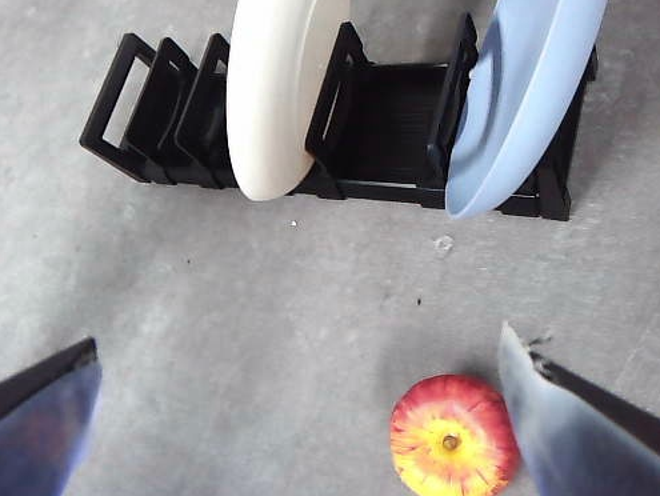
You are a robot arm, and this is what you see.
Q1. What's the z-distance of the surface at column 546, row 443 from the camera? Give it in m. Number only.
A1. 0.115

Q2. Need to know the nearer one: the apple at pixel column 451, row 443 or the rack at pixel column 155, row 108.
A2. apple

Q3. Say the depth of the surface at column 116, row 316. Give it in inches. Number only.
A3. 21.2

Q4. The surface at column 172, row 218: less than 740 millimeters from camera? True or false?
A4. True

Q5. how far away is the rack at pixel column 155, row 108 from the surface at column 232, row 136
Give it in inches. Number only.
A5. 8.8

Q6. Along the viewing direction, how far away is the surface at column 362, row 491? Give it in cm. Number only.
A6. 39.2

